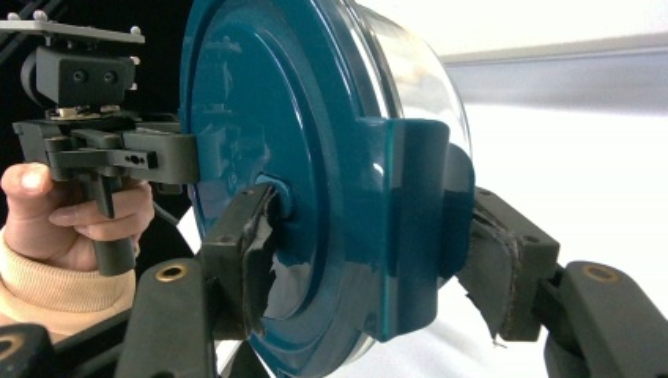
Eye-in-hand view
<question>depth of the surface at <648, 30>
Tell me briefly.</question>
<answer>The distance from the camera to the surface at <648, 30> is 19.4 centimeters.</answer>
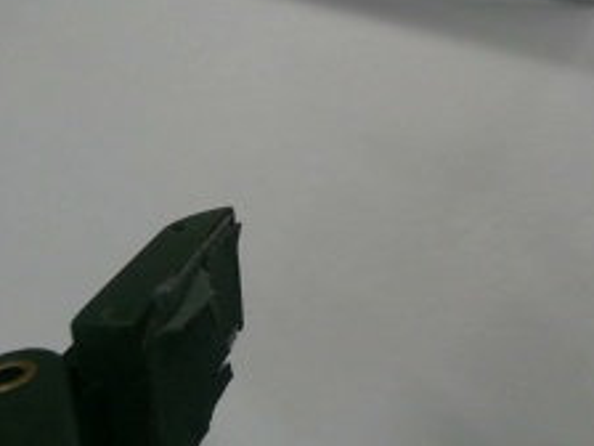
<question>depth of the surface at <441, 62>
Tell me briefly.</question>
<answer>The distance from the camera to the surface at <441, 62> is 23.0 centimeters.</answer>
